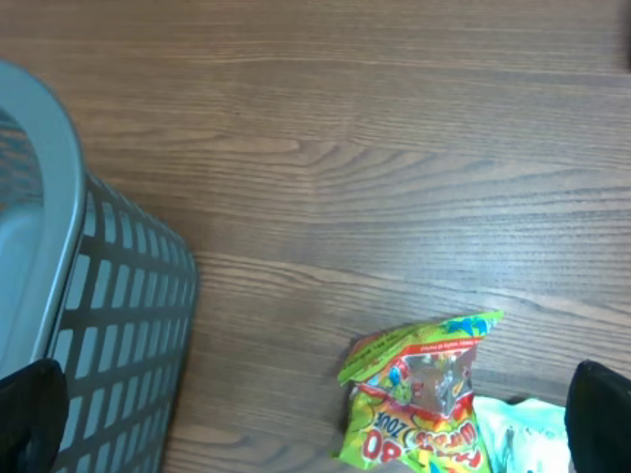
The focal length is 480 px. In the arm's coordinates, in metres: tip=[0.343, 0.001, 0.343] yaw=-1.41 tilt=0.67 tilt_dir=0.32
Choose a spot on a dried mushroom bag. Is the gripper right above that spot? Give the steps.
Dried mushroom bag: pixel (406, 367)
Spot straight below the gripper: (355, 335)
Gap right in the image ≈ 0.044 m
Gap up in the image ≈ -0.024 m
Image right, in the arm's axes = (cos(yaw), sin(yaw)) = (cos(-1.41), sin(-1.41)) = (0.160, -0.987)
Image up, in the arm's axes = (-sin(yaw), cos(yaw)) = (0.987, 0.160)
Move = gap right * image right + gap up * image up = 0.044 * (0.160, -0.987) + (-0.024) * (0.987, 0.160) = (-0.017, -0.047) m
New position = tip + move = (0.343, 0.001) + (-0.017, -0.047) = (0.326, -0.046) m
Distance to move = sqrt((-0.017)^2 + (-0.047)^2) = 0.050 m
Lined up (within 0.02 m)? 0.050 >= 0.02, so no
